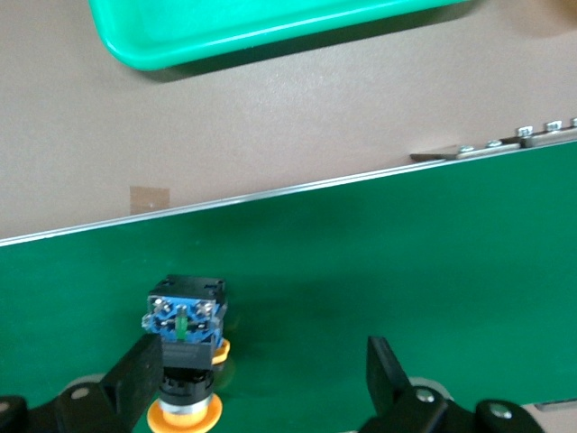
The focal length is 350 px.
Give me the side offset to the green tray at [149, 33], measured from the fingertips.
82mm to the left
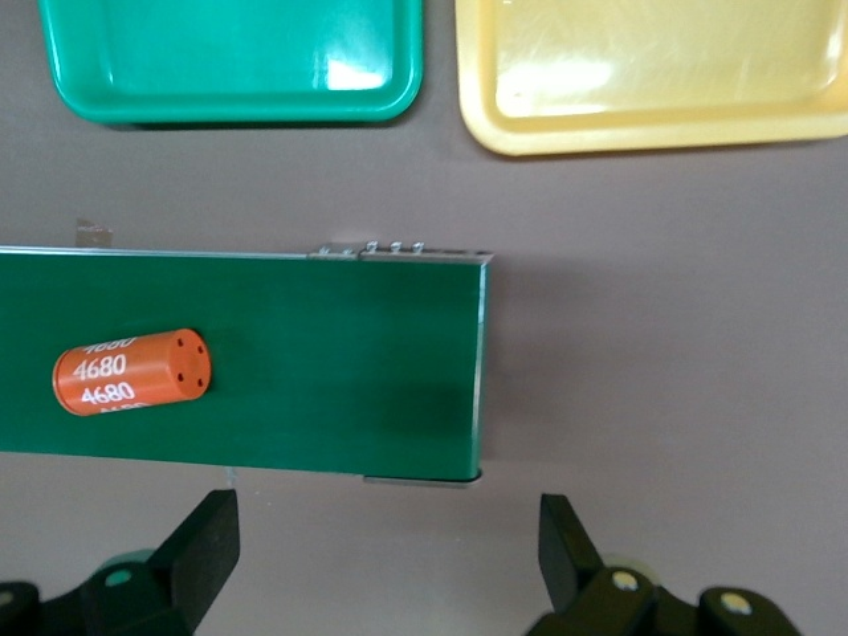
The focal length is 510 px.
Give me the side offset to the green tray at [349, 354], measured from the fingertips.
38mm to the left
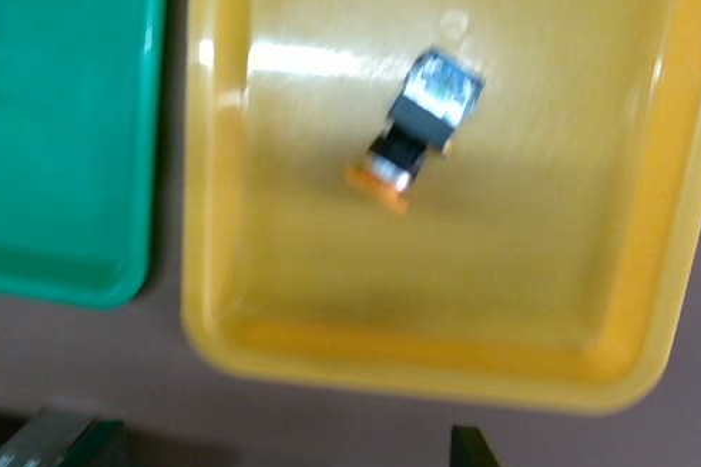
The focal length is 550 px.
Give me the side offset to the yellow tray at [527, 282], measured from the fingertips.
126mm to the right
